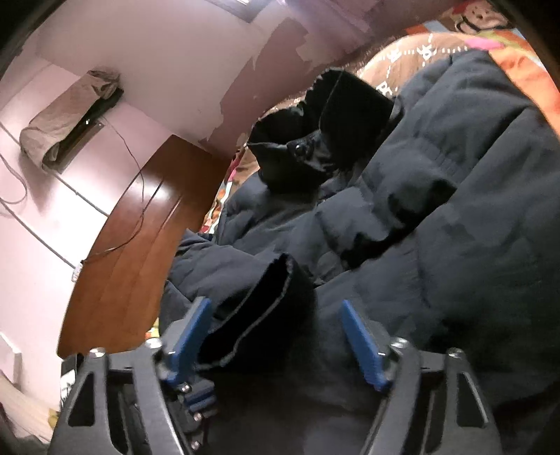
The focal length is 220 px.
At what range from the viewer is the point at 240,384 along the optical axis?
0.470ft

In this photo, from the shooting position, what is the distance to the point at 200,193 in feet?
3.79

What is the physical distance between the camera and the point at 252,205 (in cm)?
34.4

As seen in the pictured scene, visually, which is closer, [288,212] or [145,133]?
[288,212]

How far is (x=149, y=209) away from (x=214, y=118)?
2.112 feet

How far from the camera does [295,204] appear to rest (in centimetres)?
29.8

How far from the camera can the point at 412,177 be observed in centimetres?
11.4

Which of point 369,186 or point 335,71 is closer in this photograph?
point 369,186

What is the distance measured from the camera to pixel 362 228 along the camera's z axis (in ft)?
0.49

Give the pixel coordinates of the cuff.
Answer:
[266, 308]

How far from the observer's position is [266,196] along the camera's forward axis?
333mm

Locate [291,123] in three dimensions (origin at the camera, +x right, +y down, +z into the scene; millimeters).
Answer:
(25, -194, 306)

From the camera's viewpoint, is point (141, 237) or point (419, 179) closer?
point (419, 179)

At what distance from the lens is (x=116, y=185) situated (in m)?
0.94

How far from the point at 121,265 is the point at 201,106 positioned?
968 mm

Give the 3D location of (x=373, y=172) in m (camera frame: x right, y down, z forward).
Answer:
(0.080, -0.059, 0.156)

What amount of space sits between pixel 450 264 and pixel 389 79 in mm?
301

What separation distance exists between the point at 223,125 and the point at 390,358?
1347 mm
